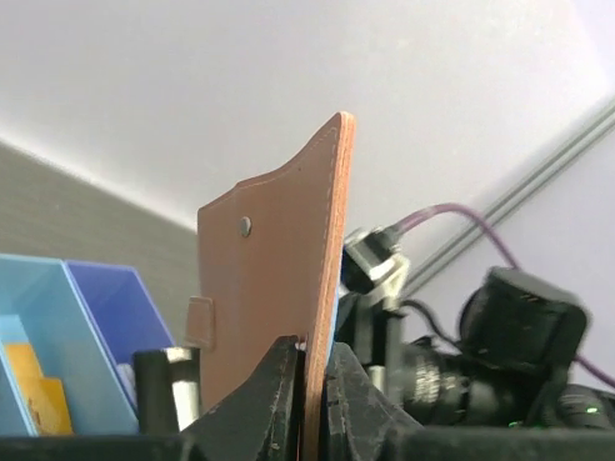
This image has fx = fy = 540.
Query: left or right of the gripper, the brown cover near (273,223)?
Result: Left
Query: How far in the gripper's pointing direction does the brown cover lie beyond the fingertips? Measure in millimetres.
Result: 38 millimetres
